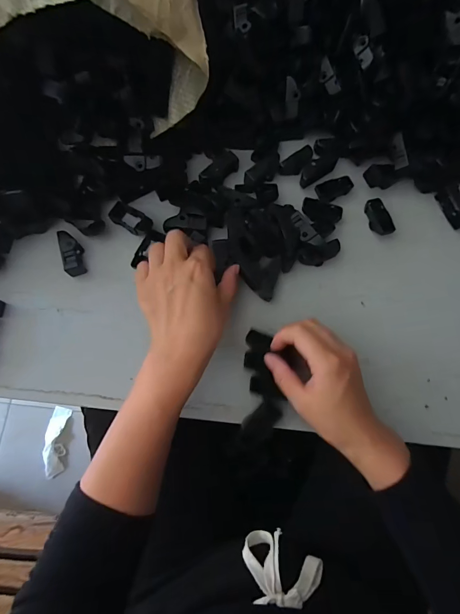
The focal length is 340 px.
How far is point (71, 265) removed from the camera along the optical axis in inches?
14.41

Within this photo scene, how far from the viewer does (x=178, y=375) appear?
10.94 inches

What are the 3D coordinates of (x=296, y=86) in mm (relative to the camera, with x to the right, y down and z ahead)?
(76, -250, 387)

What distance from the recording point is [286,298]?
37.8cm

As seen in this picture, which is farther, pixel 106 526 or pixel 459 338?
pixel 459 338

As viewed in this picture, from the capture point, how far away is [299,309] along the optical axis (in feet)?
1.232

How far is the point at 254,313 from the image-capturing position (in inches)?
14.47

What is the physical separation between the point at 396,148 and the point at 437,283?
0.163 meters

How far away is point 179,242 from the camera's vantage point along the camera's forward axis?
0.318m

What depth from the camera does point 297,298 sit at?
0.379m

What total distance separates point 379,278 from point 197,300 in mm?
218

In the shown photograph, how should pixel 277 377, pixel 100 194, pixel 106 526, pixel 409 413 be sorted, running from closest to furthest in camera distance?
pixel 106 526 < pixel 277 377 < pixel 409 413 < pixel 100 194

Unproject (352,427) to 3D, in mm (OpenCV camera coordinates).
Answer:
(100, 99, 281)

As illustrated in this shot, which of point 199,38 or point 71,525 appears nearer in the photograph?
point 71,525

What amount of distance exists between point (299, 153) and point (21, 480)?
0.991 meters

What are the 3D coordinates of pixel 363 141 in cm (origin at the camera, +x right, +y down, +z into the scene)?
(15.6, -19.4, 40.1)

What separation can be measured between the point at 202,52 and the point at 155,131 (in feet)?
0.322

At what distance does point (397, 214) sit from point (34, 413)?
3.094ft

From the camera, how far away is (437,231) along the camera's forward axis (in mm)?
394

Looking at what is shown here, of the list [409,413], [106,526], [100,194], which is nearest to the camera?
[106,526]

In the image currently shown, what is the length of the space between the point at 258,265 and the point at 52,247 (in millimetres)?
232

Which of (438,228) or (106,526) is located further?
(438,228)

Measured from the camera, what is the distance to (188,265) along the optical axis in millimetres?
303
